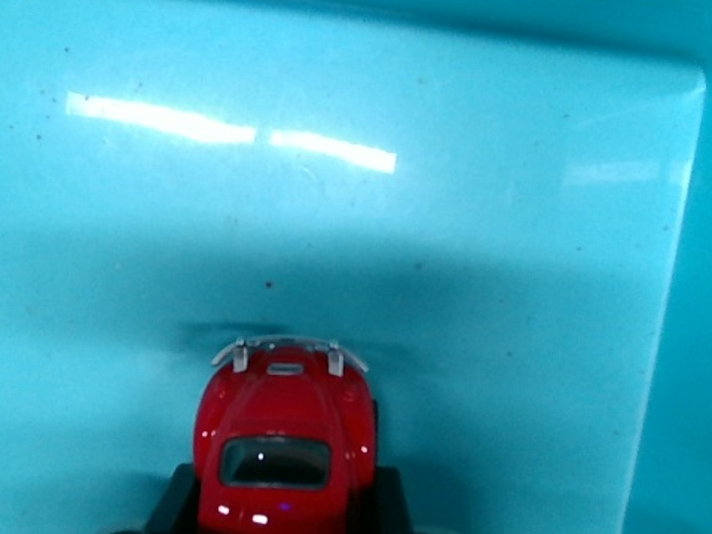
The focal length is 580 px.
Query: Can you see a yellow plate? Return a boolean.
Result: False
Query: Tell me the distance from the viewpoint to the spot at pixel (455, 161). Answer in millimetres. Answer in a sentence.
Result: From the viewpoint of this photo, the spot at pixel (455, 161) is 160 mm away.
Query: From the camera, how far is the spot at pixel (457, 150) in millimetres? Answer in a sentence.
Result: The spot at pixel (457, 150) sits 159 mm from the camera.
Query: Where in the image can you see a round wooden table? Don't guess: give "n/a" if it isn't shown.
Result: n/a
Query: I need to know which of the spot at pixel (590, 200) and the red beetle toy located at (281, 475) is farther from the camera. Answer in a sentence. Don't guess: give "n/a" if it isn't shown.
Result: Measured from the camera, the farther of the spot at pixel (590, 200) and the red beetle toy located at (281, 475) is the spot at pixel (590, 200).
